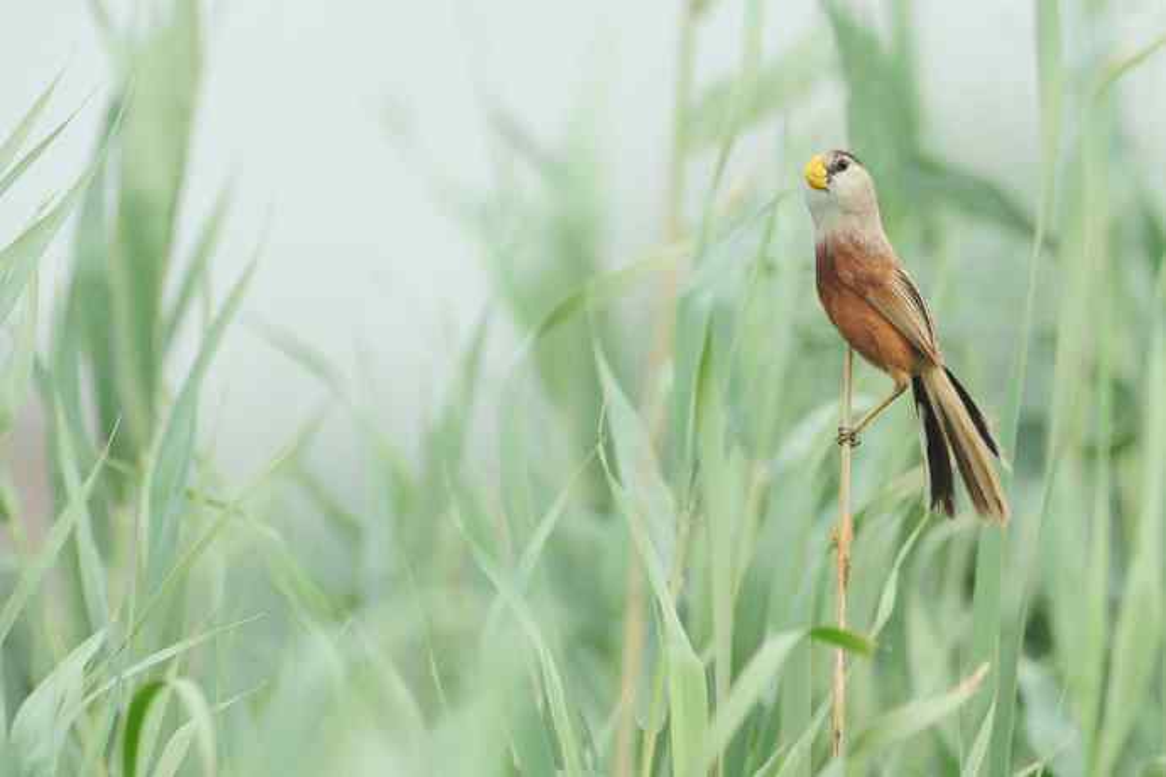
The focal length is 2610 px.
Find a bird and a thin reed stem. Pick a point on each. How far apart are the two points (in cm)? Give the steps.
Bird: pixel (896, 333), depth ≈ 107.9 cm
Thin reed stem: pixel (844, 561), depth ≈ 111.4 cm
Difference across the image ≈ 9.8 cm
Depth difference = 111.4 - 107.9 = 3.5 cm
Straight-line distance = √(difference across the image² + depth difference²) = √(9.8² + 3.5²) = 10.4 cm
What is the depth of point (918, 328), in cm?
107.3
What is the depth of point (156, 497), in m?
1.419
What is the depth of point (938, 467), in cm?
109.4
